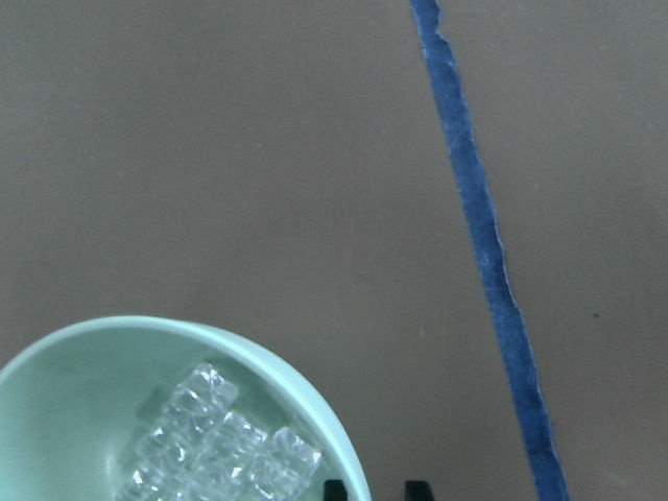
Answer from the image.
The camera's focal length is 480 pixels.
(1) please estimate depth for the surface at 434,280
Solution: 6.7 inches
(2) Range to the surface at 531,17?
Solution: 6.5 inches
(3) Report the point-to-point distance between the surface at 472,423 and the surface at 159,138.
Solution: 6.3 inches
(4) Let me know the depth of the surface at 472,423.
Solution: 6.6 inches
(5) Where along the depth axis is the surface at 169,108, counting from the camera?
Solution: 7.6 inches
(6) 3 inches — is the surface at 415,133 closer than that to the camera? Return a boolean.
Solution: false
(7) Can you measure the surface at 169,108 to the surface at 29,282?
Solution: 3.9 inches
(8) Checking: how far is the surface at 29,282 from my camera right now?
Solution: 8.2 inches
